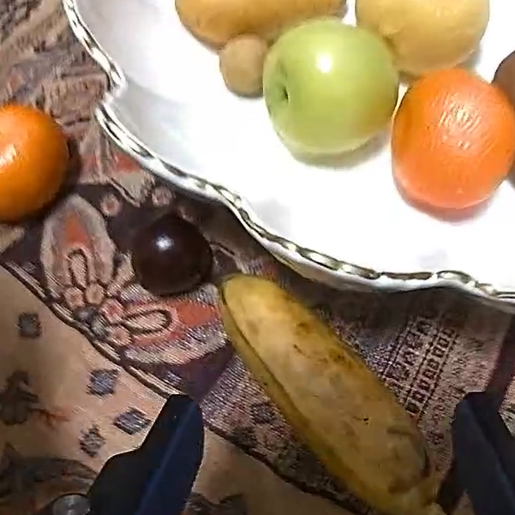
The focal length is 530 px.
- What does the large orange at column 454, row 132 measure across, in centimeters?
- 4.1 cm.
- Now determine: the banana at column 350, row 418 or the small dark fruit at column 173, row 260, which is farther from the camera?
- The small dark fruit.
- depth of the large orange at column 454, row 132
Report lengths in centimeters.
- 15.7 cm.
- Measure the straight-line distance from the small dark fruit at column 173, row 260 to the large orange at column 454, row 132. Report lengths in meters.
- 0.097 m.
